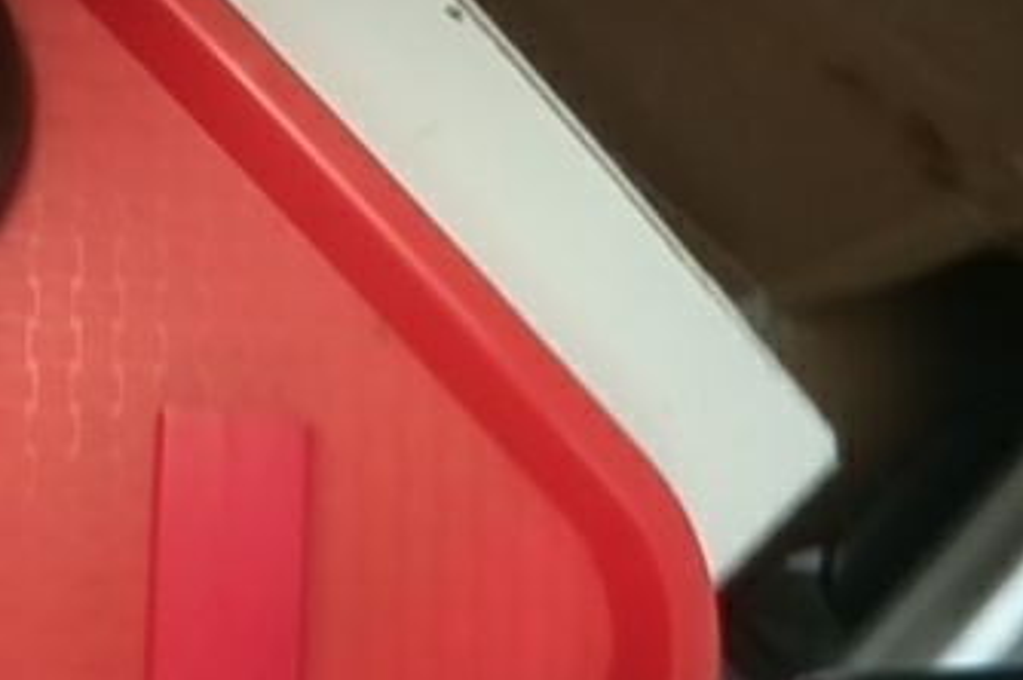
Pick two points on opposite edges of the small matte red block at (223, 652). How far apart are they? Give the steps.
Real size ≈ 3.0 cm
Edge pixels: (150, 650), (300, 655)
Size in pixels = √((300 - 150)² + (655 - 650)²) = 150 px
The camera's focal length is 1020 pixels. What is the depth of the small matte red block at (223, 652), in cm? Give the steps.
Depth = focal length × real size / size in pixels = 1020 × 3.0 / 150 = 20.4 cm
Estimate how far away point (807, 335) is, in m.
0.231
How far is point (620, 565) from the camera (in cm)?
21.4
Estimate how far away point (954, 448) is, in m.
0.234
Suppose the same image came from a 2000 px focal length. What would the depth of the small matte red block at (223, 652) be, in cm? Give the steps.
Depth = focal length × real size / size in pixels = 2000 × 3.0 / 150 = 40.0 cm
